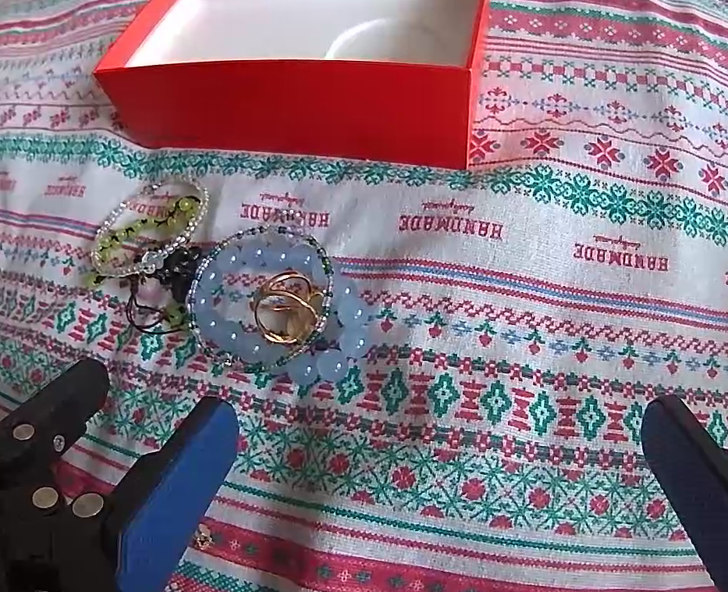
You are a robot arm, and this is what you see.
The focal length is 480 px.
pixel column 468, row 260 camera range (m) = 0.180
point-to-point distance pixel column 704, row 196–pixel column 672, row 84 (m) = 0.068
camera range to pixel column 662, row 117 (m) = 0.188
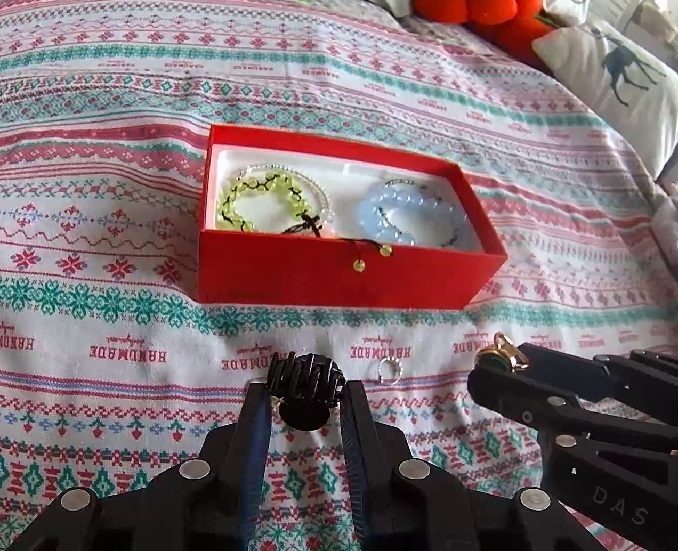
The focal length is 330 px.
pixel column 403, row 191 camera range (m) = 0.264
point-to-point distance pixel column 587, row 459–pixel column 15, row 373 (m) = 0.239
camera range to pixel column 498, row 167 (m) = 0.404
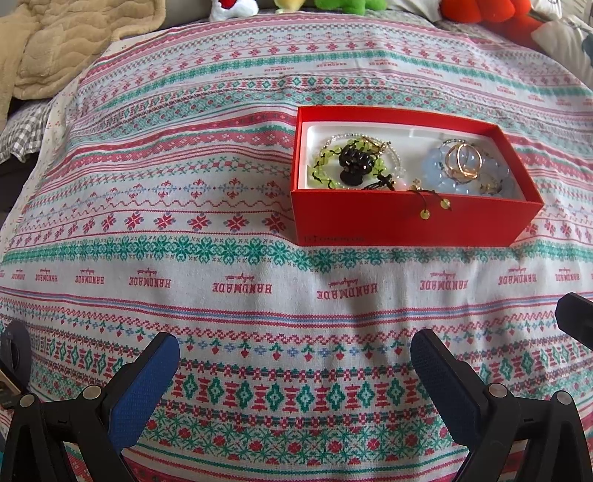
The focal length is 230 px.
pixel column 179, row 143 camera range (m) = 0.242
point-to-point distance pixel column 192, row 460–pixel column 179, row 143 (m) = 0.271
camera range to pixel column 87, row 205 (m) = 0.212
